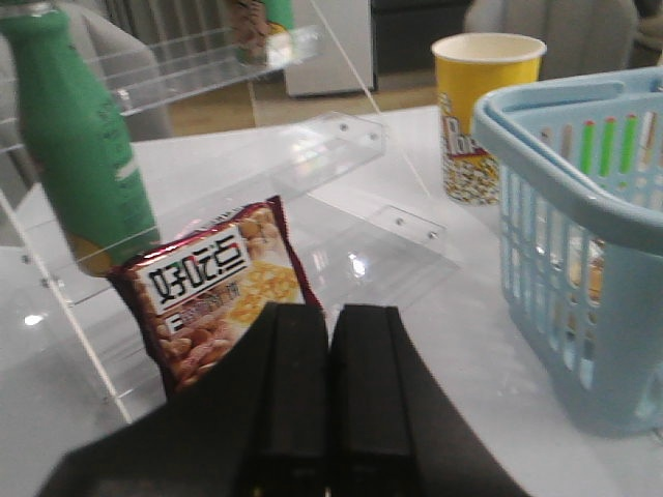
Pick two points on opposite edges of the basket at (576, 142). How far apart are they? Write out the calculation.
Real size ≈ 26.0 cm
Edge pixels: (567, 79), (567, 411)
Apparent size = 411 − 79 = 332 px
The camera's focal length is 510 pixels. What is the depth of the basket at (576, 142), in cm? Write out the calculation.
Depth = focal length × real size ÷ apparent size = 510 × 26.0 ÷ 332 = 39.9 cm
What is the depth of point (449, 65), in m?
0.552
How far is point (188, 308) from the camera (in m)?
0.363
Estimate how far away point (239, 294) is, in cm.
38.9
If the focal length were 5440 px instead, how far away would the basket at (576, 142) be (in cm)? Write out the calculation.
Depth = focal length × real size ÷ apparent size = 5440 × 26.0 ÷ 332 = 426.0 cm
